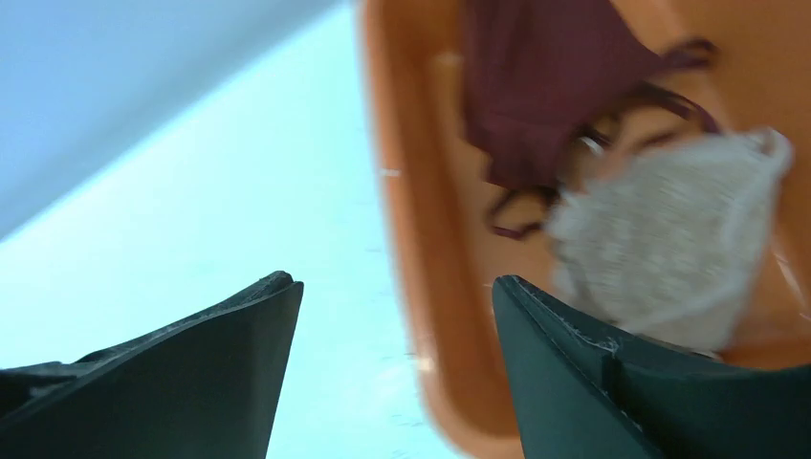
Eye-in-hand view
Operator: Out of the orange bin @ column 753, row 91 and the bag @ column 660, row 238, which is closer to the end effector?
[a] the orange bin
[b] the bag
Robot: b
